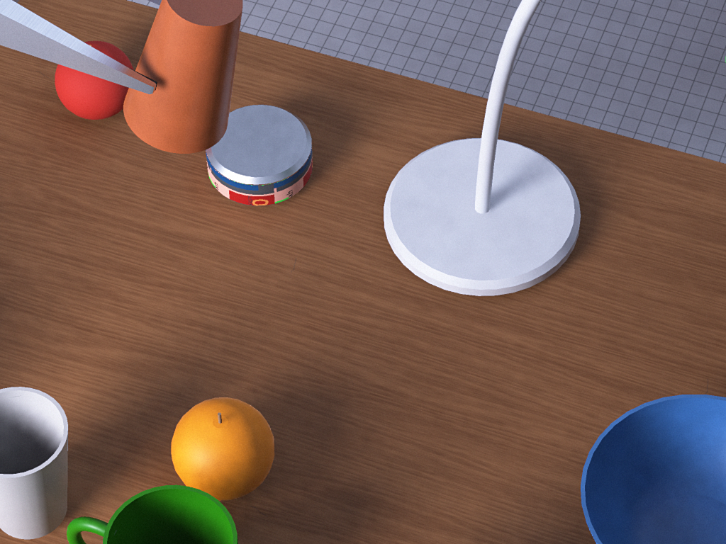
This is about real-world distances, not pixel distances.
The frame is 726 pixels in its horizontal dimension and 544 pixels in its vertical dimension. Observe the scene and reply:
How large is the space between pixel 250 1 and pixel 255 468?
150.1 cm

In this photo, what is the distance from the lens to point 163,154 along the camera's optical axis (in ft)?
6.092

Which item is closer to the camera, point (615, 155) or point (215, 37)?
point (215, 37)

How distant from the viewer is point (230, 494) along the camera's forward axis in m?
1.619

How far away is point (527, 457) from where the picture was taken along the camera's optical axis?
167.3cm

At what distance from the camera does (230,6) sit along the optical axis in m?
1.475

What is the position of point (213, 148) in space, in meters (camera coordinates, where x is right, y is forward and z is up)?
(-0.119, 1.814, 0.098)

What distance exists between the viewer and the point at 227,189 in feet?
5.946

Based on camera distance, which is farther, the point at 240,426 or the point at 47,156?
the point at 47,156

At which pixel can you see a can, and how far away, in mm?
(261, 156), 1809 mm

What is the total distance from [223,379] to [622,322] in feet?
1.011

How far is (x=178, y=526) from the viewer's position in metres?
1.591

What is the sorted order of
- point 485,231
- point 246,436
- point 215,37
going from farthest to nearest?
1. point 485,231
2. point 246,436
3. point 215,37

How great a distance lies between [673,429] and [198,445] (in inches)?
13.50

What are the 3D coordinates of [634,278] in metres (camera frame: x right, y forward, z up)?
(0.212, 1.774, -0.005)

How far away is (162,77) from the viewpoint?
1.495m

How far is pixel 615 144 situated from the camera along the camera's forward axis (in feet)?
6.101

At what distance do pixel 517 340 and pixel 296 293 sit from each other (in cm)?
17.6
